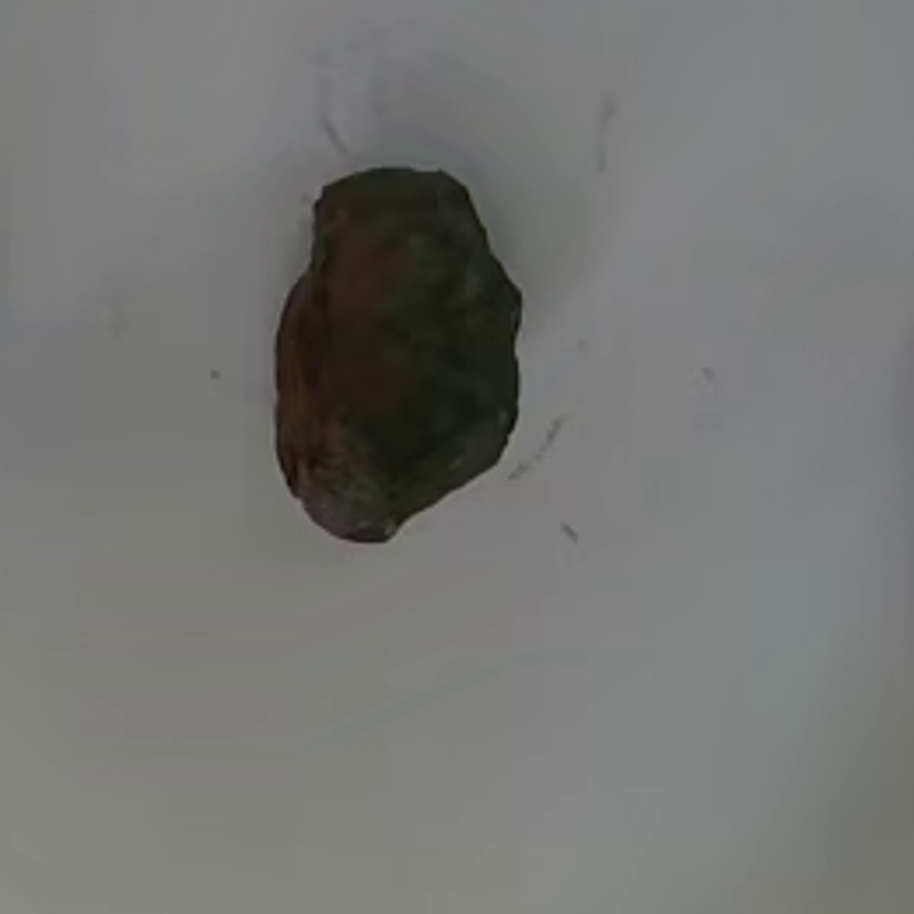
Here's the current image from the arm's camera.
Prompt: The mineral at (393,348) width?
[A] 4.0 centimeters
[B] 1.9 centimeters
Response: B

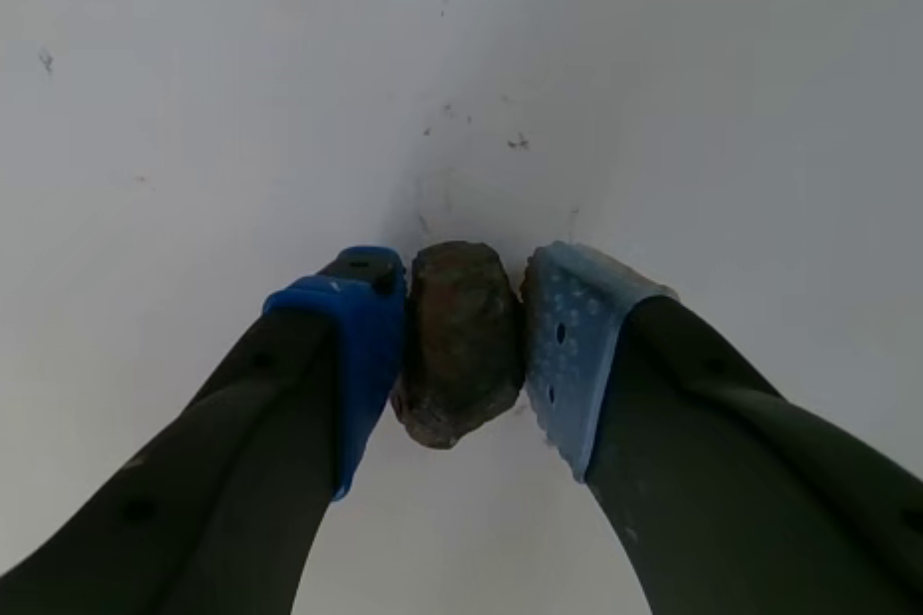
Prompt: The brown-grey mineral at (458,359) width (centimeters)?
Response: 1.9 centimeters

